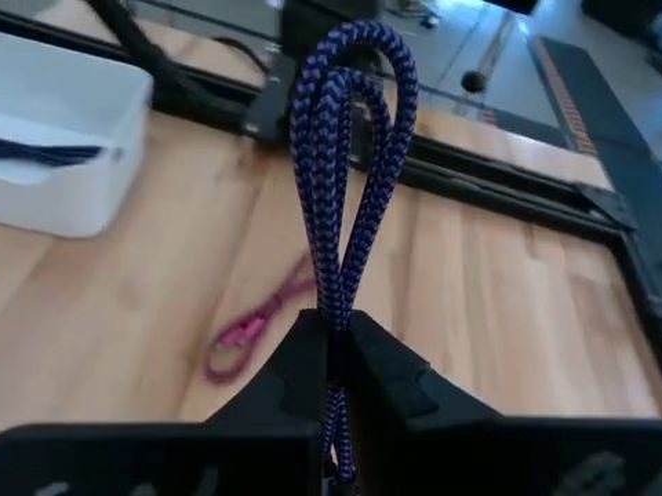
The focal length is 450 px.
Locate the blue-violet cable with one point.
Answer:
(346,164)

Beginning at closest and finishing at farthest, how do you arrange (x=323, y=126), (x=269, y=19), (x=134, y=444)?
(x=134, y=444) < (x=323, y=126) < (x=269, y=19)

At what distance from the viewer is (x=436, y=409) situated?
0.202 ft

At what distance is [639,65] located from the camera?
11.769 ft

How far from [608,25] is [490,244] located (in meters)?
4.597

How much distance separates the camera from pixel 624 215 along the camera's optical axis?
21.02 inches

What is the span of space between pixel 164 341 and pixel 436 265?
25.4cm

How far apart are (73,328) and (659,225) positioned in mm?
2526

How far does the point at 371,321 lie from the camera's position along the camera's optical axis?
0.321 feet

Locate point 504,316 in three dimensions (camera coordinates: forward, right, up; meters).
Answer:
(0.413, 0.153, -0.061)

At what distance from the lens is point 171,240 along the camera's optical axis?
36.2cm

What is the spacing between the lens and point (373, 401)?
0.246 feet

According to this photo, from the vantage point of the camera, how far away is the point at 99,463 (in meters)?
0.033

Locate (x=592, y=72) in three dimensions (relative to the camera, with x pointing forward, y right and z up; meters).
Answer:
(3.260, 1.805, 1.221)

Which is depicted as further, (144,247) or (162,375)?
(144,247)

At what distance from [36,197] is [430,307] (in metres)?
0.321

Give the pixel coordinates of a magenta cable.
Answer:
(254, 320)

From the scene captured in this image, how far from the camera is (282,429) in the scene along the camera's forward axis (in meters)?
0.034

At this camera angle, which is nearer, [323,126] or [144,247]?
[323,126]
